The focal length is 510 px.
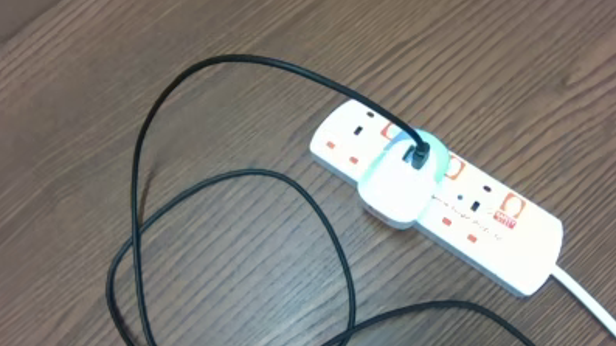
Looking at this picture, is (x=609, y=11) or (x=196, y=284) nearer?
(x=196, y=284)

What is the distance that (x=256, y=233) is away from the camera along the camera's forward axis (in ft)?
1.34

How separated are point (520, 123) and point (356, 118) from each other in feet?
0.46

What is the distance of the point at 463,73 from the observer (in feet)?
1.42

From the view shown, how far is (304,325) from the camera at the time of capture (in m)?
0.38

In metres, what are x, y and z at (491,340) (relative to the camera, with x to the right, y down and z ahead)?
(0.138, 0.126, 0.365)

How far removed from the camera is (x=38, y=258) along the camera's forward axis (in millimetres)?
422

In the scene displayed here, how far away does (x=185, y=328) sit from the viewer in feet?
1.28

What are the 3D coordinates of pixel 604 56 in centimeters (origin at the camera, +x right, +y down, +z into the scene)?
(25.4, -9.9, 42.7)

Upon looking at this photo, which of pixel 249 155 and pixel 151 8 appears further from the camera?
pixel 151 8

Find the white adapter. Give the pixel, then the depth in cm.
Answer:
[396, 191], 35.3 cm

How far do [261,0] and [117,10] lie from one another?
0.452 feet

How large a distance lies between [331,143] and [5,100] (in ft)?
1.01

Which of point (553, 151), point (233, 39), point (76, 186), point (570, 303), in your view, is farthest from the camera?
point (233, 39)

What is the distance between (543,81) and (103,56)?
1.287 feet

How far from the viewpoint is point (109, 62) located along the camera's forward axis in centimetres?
47.4

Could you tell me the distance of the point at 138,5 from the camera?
1.608 feet

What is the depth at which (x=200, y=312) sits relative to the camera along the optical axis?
1.291 feet

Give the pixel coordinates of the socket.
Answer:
[444,200]
